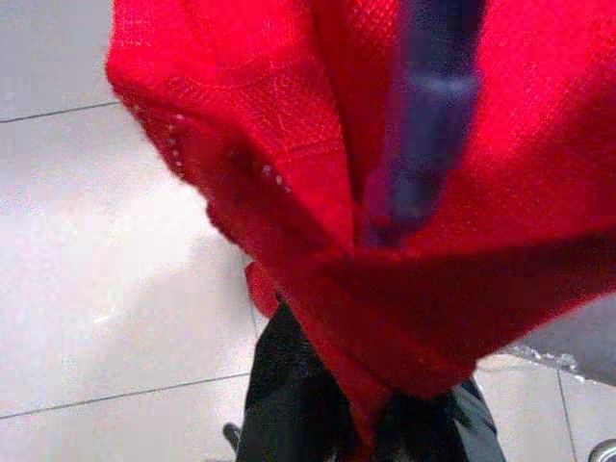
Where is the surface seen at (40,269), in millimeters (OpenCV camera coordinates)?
(-475, 64, 674)

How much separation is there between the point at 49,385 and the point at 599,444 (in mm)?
961

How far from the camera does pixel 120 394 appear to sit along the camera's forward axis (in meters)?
0.686

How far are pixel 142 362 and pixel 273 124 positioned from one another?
739mm

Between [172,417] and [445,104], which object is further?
[172,417]

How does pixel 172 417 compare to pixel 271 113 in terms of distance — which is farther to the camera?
pixel 172 417

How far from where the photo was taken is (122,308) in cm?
68.3

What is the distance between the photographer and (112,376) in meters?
0.684

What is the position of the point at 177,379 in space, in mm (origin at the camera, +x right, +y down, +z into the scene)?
(-241, 260, 690)

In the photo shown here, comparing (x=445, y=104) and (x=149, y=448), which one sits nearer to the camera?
(x=445, y=104)

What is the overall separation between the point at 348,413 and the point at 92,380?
0.771 meters

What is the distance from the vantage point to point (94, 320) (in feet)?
2.234

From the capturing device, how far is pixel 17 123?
0.668 m

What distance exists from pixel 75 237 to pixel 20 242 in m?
0.093

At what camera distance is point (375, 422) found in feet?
0.193

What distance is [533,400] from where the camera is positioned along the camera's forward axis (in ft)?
2.203

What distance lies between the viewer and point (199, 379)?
69.2 centimetres

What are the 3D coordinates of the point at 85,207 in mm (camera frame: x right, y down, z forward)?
(-399, -45, 676)

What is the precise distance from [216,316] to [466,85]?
27.24 inches

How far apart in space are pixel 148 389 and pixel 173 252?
0.247 meters

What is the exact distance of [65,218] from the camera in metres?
0.674
